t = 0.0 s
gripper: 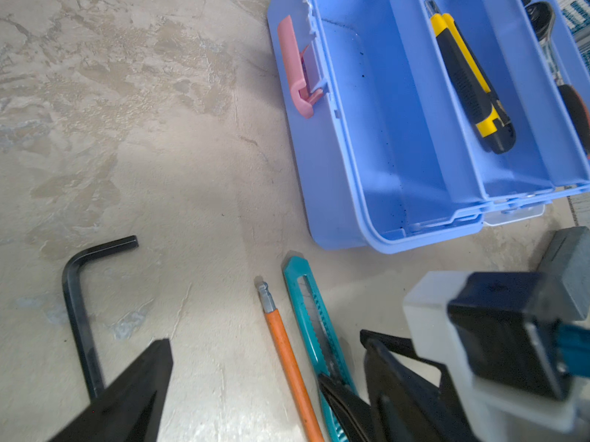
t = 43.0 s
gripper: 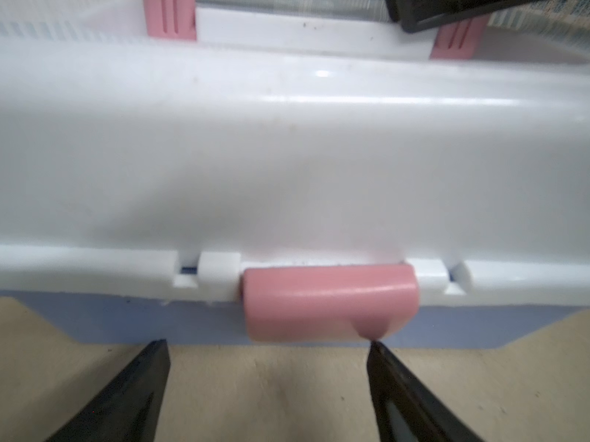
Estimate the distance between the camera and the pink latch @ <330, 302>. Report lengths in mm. 69
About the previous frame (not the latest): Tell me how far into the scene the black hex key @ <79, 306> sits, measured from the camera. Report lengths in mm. 139
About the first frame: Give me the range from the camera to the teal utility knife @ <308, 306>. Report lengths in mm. 217
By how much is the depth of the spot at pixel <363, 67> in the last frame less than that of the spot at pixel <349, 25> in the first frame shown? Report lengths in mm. 265
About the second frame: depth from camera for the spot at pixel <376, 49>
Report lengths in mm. 106
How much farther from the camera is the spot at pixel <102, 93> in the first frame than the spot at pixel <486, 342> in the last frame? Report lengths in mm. 26
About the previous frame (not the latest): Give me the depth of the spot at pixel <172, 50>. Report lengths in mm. 204
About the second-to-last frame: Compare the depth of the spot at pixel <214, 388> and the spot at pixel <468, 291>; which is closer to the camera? spot at pixel <468, 291>
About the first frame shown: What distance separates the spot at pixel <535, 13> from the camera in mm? 261
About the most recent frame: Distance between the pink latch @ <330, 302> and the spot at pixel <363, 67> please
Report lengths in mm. 55
